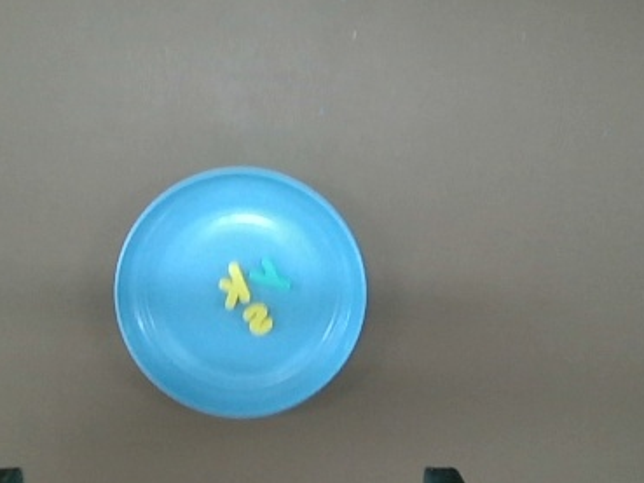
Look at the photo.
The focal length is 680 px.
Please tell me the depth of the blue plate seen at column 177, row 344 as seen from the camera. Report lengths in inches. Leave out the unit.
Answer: 21
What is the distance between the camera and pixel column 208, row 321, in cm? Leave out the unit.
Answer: 55
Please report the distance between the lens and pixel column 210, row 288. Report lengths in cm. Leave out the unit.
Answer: 54
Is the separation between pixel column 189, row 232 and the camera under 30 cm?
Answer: no
